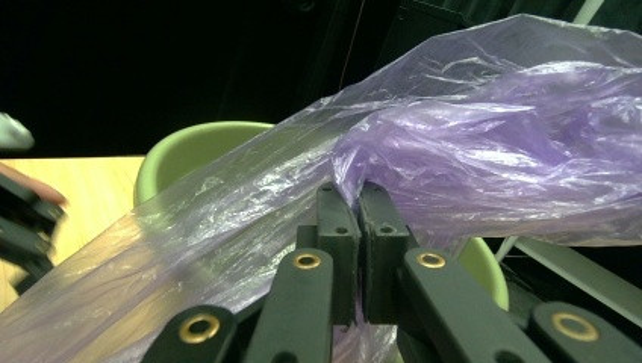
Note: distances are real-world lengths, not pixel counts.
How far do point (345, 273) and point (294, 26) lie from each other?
4.897 feet

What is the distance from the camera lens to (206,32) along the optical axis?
4.040ft

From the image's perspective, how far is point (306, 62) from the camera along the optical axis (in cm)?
152.1

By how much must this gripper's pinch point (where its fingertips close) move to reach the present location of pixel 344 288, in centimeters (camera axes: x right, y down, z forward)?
(-0.3, 1.9, -3.3)

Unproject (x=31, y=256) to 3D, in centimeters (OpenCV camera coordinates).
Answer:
(-16.1, 4.2, 18.1)

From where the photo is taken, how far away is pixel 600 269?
5.174 feet

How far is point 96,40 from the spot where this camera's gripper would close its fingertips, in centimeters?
127.6

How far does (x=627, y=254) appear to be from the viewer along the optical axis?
1546mm

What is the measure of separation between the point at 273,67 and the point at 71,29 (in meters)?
0.72

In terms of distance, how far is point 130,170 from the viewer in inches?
19.41

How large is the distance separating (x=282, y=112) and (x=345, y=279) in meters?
1.59

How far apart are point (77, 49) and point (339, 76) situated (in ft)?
3.37

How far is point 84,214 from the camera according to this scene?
1.277 ft

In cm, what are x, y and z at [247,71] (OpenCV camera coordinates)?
(-31.2, -47.1, 141.0)

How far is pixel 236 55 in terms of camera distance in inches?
52.98

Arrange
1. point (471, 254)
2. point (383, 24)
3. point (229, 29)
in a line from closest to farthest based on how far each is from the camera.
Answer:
point (471, 254), point (229, 29), point (383, 24)

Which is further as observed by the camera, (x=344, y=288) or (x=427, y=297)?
(x=344, y=288)

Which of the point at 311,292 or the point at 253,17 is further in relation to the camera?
the point at 253,17

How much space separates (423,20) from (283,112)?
778mm

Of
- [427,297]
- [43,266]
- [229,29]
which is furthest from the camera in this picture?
[229,29]

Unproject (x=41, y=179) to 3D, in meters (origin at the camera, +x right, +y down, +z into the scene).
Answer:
(-0.354, -0.003, 0.415)

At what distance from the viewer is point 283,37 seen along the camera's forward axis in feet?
4.62

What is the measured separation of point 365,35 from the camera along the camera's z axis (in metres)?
1.53

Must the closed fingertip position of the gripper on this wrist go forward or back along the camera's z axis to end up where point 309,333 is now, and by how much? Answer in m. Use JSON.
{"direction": "back", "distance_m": 0.061}

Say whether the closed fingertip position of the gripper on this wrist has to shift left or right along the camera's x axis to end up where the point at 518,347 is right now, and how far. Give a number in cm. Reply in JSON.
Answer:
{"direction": "right", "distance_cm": 2.0}

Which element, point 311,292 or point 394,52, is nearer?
point 311,292

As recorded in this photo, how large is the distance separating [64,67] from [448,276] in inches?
52.87
